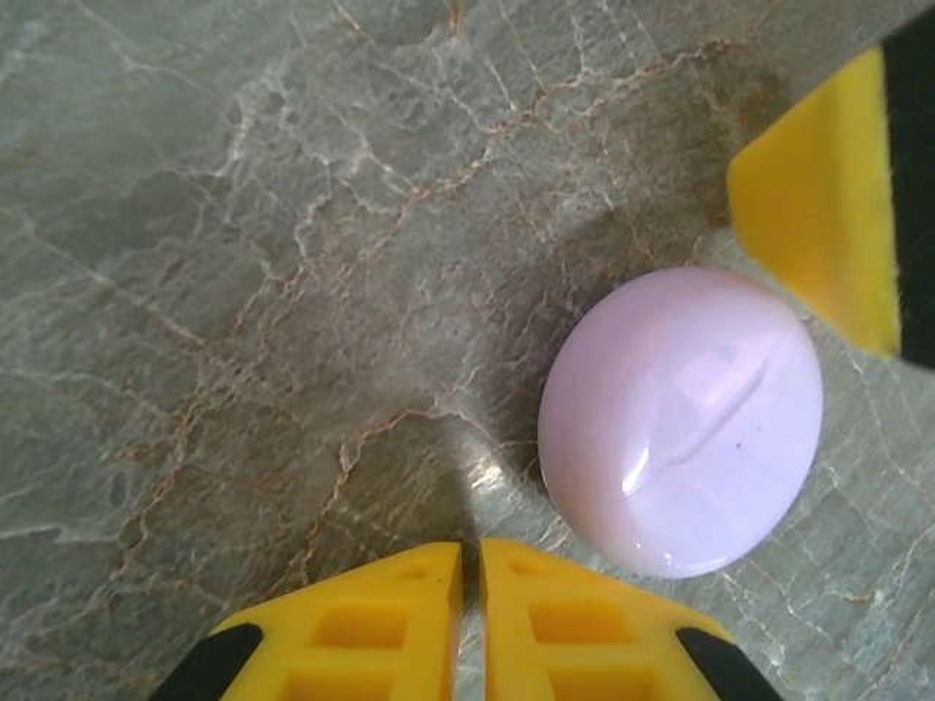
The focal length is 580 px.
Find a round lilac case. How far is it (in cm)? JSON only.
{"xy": [680, 415], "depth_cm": 8.0}
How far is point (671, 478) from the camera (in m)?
0.081
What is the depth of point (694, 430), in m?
0.081
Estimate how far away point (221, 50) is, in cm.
6.8
